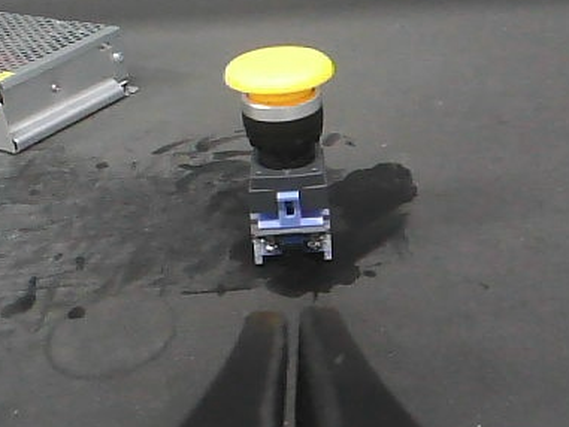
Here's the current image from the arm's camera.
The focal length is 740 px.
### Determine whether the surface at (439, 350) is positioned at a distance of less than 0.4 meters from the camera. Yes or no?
Yes.

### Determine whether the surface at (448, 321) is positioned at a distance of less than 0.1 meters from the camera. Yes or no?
No.

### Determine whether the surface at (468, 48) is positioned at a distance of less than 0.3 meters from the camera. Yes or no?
No.

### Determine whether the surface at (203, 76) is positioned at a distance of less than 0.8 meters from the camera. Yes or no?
Yes.

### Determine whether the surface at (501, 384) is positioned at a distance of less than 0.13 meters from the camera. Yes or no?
No.

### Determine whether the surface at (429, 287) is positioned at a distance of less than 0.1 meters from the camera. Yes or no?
No.

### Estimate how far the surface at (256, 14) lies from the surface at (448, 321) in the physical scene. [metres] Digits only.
0.401

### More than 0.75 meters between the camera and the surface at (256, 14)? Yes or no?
No.

